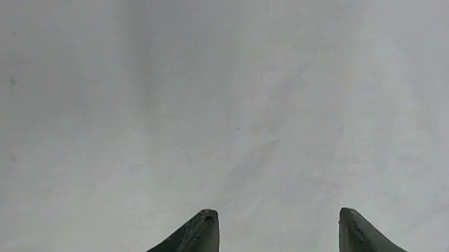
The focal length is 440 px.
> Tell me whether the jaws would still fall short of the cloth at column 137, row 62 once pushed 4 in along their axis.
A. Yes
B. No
B
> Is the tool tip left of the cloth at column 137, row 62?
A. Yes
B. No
B
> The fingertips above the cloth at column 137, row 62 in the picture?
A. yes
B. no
B
